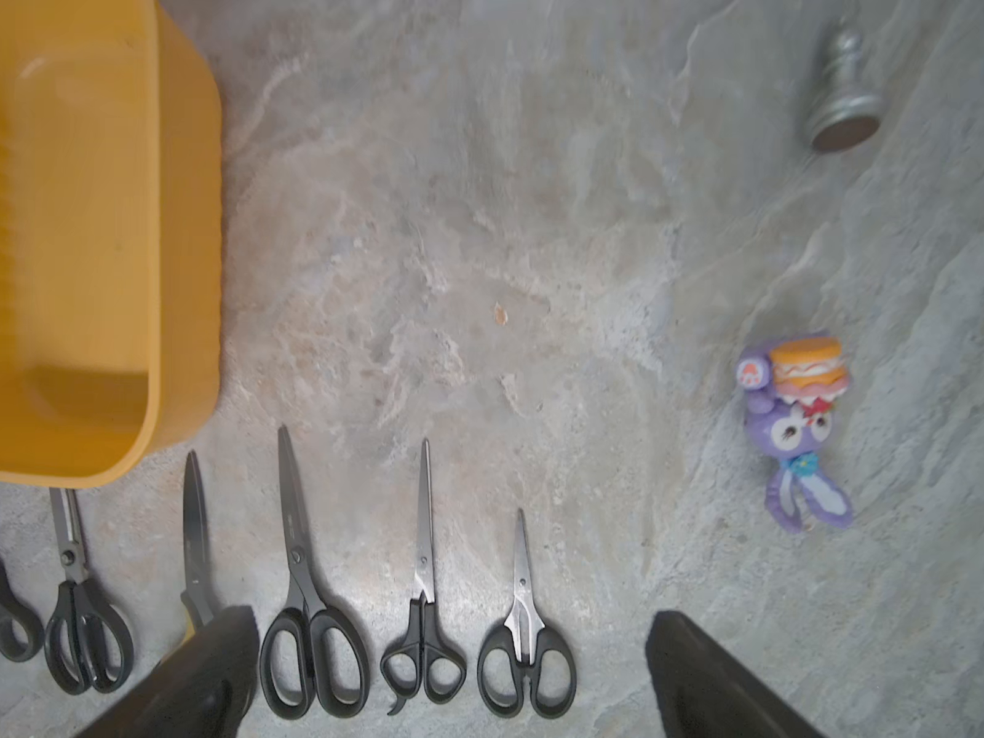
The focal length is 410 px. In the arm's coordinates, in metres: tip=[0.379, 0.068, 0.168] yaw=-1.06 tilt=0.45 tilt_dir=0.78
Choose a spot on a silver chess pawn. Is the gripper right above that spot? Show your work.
Silver chess pawn: pixel (841, 96)
Spot straight below the gripper: (485, 472)
Error right in the picture ≈ 0.164 m
Error up in the picture ≈ 0.174 m
Picture right, in the arm's axes = (cos(yaw), sin(yaw)) = (cos(-1.06), sin(-1.06)) = (0.489, -0.872)
Picture up, in the arm's axes = (-sin(yaw), cos(yaw)) = (0.872, 0.489)
Move = error right · picture right + error up · picture up = 0.164 · (0.489, -0.872) + 0.174 · (0.872, 0.489) = (0.232, -0.058) m
Goal = tip + move = (0.379, 0.068) + (0.232, -0.058) = (0.611, 0.010) m
Length of the move = √(0.232² + (-0.058)²) = 0.239 m
Lined up (within 0.02 m)? 0.239 ≥ 0.02, so no
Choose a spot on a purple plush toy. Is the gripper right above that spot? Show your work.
Purple plush toy: pixel (798, 435)
Spot straight below the gripper: (485, 472)
Error right in the picture ≈ 0.153 m
Error up in the picture ≈ 0.028 m
Picture right, in the arm's axes = (cos(yaw), sin(yaw)) = (cos(-1.06), sin(-1.06)) = (0.489, -0.872)
Picture up, in the arm's axes = (-sin(yaw), cos(yaw)) = (0.872, 0.489)
Move = error right · picture right + error up · picture up = 0.153 · (0.489, -0.872) + 0.028 · (0.872, 0.489) = (0.099, -0.120) m
Goal = tip + move = (0.379, 0.068) + (0.099, -0.120) = (0.478, -0.052) m
Length of the move = √(0.099² + (-0.120)²) = 0.156 m
Lined up (within 0.02 m)? 0.156 ≥ 0.02, so no
